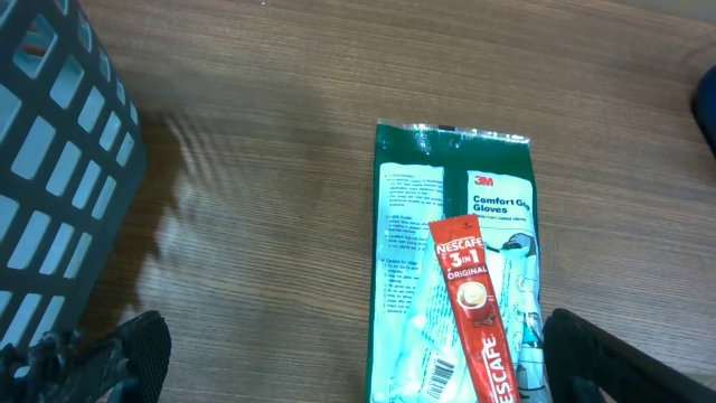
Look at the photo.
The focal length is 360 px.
Along the direction of approach, how far does the red-orange plastic packet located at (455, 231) lie ahead of the tips?
a: 14 centimetres b: 7 centimetres
-> a
Is the closest approach of the TCP's axis to the red-orange plastic packet within 4 centimetres?
a: No b: Yes
-> a
